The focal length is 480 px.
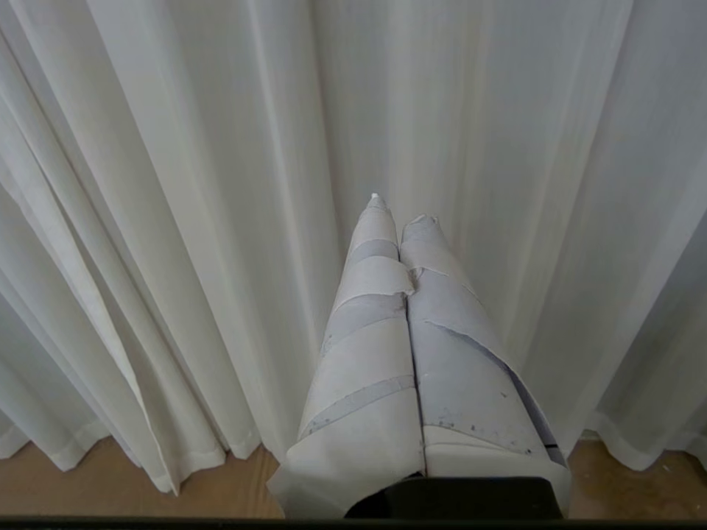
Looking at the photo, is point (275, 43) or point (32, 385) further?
point (32, 385)

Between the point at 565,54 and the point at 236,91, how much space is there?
1.269ft

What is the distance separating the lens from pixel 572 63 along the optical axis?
0.53 m

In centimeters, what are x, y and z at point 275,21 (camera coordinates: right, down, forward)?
(-8.5, -26.9, 53.4)

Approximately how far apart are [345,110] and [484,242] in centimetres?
28.7

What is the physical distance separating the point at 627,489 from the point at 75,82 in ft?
4.50

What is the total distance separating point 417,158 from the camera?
640 mm

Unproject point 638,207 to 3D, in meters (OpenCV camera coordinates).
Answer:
(0.410, -0.082, 0.685)

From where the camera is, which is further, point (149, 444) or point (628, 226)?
point (149, 444)

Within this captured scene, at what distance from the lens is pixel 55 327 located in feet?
2.69

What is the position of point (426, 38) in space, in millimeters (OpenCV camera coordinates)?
(82, -253, 539)

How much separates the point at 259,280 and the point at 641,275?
0.61 m

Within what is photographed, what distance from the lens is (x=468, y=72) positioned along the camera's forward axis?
54.6 cm

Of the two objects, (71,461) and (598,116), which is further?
(71,461)

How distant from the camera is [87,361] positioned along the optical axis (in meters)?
0.89

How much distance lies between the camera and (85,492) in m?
1.21

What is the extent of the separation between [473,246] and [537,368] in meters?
0.39

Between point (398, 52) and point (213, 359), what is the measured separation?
0.71 m

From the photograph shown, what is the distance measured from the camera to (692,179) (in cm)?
62.2

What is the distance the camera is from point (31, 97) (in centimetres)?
60.1

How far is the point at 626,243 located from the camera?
72.8 cm
